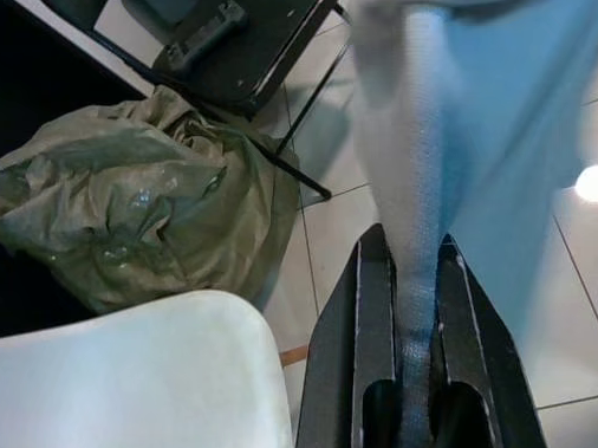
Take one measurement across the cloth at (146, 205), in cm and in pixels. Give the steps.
Physical size ≈ 55.8 cm
Opposite edges: (40, 129), (262, 288)
Apparent size = sqrt((262 - 40)^2 + (288 - 129)^2) = 273 px
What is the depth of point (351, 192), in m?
1.202
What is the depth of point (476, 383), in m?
0.066
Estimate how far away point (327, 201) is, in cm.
121.2
